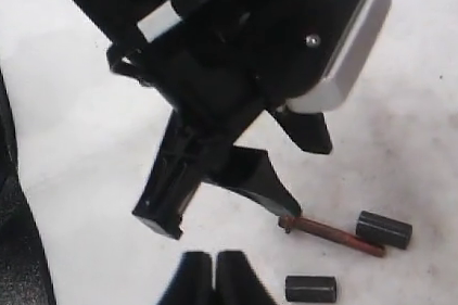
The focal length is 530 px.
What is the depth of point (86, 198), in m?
0.460
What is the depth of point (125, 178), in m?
0.452
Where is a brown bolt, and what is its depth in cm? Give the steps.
Location: (303, 225)
Opposite edges: (279, 221), (384, 249)
Apparent size = sqrt((384 - 279)^2 + (249 - 221)^2) = 109 px
True size ≈ 7.2 cm
Distance = focal length * true size / apparent size = 530 * 7.2 / 109 = 35.0 cm
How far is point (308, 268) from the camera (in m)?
0.380
